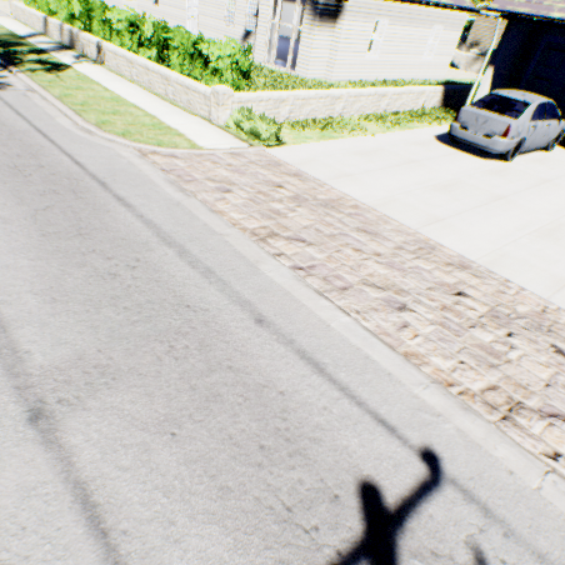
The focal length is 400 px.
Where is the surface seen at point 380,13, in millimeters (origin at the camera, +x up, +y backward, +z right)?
(12451, -20730, 4442)

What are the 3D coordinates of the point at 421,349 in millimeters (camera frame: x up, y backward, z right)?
(-869, -5143, 1730)

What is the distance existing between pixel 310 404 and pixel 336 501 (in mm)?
1030

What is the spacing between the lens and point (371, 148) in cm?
1233

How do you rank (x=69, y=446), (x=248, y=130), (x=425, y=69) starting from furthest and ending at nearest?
(x=425, y=69), (x=248, y=130), (x=69, y=446)

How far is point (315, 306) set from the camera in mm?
5518

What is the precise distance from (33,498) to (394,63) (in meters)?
25.5

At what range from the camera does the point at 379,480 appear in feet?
11.6

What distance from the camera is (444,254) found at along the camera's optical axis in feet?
24.5

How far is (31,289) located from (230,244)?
2.95 metres

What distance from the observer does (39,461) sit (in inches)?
121

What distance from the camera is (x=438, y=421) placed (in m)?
4.21

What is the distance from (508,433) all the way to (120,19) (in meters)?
17.8

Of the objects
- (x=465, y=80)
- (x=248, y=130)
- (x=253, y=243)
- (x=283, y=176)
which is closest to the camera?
(x=253, y=243)

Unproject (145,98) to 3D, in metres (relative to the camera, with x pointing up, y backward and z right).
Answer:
(5.70, -12.90, -4.35)

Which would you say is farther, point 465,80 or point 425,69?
point 465,80

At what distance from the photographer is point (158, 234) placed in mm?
6409

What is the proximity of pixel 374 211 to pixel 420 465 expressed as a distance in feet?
19.0

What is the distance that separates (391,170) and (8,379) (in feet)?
32.2

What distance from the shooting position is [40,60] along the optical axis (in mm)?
15047

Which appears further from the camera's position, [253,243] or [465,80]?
[465,80]

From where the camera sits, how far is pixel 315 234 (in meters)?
7.17

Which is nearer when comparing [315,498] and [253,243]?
[315,498]
